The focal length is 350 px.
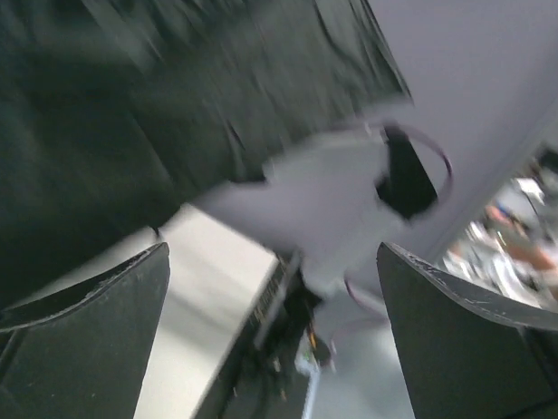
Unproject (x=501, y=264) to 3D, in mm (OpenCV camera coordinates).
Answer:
(899, 221, 1422)

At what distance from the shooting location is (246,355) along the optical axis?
625mm

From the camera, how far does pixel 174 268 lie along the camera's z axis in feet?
2.319

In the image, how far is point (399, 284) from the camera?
124mm

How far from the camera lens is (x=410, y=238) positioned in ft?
2.803

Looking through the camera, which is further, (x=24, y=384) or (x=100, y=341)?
(x=100, y=341)

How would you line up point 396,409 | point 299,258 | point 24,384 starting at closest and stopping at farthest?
point 24,384 → point 396,409 → point 299,258

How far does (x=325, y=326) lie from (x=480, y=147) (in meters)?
0.505

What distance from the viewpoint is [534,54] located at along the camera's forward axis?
0.673 metres

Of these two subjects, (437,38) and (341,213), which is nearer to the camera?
(437,38)

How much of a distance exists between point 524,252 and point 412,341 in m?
1.560

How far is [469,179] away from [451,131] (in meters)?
0.115

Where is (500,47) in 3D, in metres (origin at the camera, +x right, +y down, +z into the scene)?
(0.430, -0.314, 0.681)

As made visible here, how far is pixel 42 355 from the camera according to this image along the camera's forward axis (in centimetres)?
6.9

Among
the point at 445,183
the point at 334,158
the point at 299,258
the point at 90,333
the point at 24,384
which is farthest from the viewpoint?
the point at 299,258

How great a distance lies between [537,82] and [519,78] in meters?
0.033

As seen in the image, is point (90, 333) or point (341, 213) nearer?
point (90, 333)

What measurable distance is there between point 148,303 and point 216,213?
862 mm

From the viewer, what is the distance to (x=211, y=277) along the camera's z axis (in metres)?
0.738

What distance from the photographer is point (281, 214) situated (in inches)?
37.40

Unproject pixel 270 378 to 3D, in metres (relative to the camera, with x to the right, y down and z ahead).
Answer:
(-0.015, 0.286, 0.597)

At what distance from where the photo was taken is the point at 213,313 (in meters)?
0.661

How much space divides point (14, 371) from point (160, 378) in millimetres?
523
